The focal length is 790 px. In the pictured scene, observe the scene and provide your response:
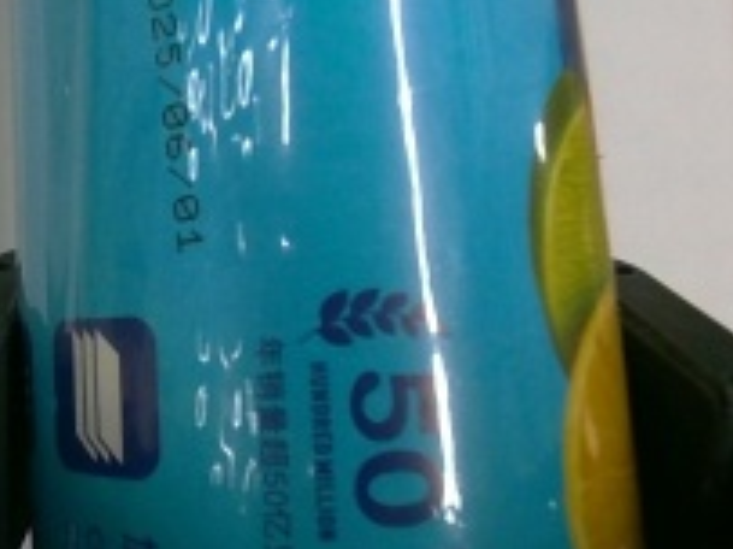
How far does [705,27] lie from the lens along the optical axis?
0.371 meters

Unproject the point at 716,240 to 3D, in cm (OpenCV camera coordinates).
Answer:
(15.1, -1.6, 37.6)

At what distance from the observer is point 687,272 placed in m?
0.366

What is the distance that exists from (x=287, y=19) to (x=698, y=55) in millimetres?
352

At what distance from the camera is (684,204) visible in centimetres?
36.4

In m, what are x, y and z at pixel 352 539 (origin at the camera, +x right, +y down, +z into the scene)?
(-0.001, 0.019, 0.056)

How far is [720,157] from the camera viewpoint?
37.7 cm

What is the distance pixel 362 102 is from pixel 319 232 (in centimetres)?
1.0

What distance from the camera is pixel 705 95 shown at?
371 millimetres

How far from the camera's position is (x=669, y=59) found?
1.174 ft

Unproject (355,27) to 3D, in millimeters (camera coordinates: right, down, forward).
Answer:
(-1, -19, 59)

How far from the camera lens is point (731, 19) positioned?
38.0 cm

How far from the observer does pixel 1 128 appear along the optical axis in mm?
204

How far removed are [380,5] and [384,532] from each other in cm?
3.8

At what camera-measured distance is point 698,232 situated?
1.211ft
